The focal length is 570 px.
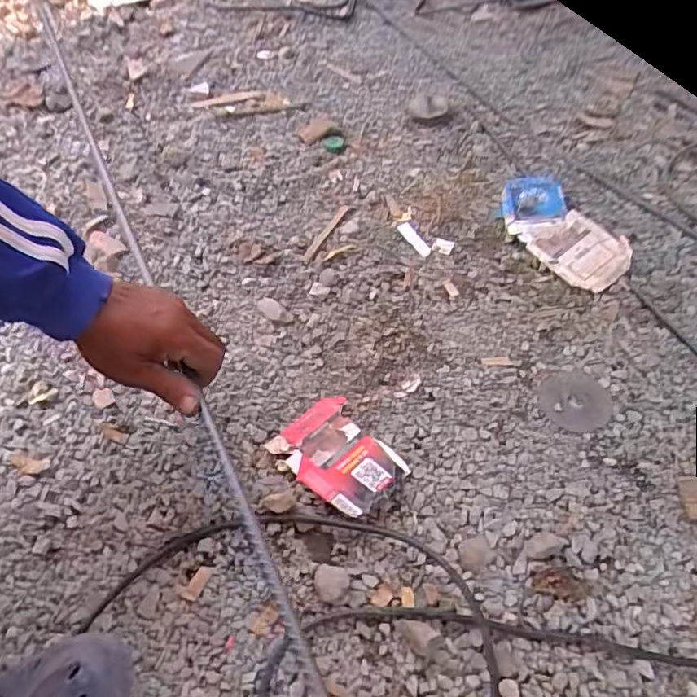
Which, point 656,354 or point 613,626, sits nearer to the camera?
point 613,626

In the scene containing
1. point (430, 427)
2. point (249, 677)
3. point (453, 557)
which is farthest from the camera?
point (430, 427)

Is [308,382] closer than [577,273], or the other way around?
[308,382]

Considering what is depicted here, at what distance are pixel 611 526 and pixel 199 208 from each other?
0.58 meters

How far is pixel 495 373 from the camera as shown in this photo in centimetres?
57.4

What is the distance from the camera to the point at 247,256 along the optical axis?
0.67 metres

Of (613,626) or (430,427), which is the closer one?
(613,626)

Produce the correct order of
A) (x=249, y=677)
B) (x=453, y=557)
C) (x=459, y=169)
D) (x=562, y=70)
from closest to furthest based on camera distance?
1. (x=249, y=677)
2. (x=453, y=557)
3. (x=459, y=169)
4. (x=562, y=70)

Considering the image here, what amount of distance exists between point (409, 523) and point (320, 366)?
0.603 feet

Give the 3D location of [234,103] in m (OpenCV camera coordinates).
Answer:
(-0.175, -0.376, 0.871)

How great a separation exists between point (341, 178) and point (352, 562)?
19.78 inches

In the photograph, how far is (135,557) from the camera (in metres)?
0.47

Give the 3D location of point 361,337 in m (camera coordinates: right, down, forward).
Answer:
(0.013, -0.012, 0.607)

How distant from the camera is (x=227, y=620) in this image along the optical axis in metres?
0.44

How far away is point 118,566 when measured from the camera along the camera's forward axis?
0.46 meters

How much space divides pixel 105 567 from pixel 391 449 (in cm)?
25.8

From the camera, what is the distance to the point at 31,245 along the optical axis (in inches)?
14.70

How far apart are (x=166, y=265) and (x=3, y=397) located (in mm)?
219

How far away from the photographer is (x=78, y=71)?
0.92 meters

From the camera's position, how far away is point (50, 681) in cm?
36.2

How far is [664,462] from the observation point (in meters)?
0.51

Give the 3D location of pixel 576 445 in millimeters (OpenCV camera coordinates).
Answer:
(210, 89, 522)

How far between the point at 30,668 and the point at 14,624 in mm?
88
